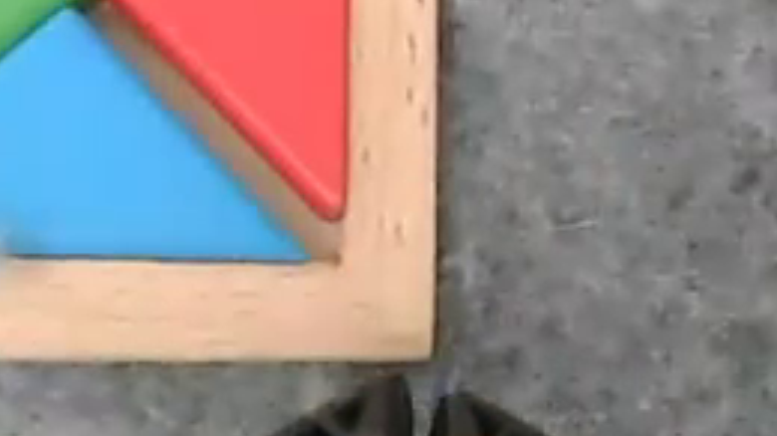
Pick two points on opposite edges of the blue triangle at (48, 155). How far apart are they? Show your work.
Physical size ≈ 2.4 cm
Edge pixels: (46, 256), (51, 17)
Apparent size = √((51 - 46)² + (256 - 17)²) = 239 px
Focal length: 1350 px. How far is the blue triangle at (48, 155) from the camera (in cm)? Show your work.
Depth = focal length · physical size / apparent size = 1350 · 2.4 / 239 = 13.6 cm
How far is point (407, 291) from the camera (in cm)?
14.0
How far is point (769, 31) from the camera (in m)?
0.151
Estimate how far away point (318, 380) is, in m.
0.139
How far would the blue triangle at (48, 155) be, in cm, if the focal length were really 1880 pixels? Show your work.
Depth = focal length · physical size / apparent size = 1880 · 2.4 / 239 = 18.9 cm
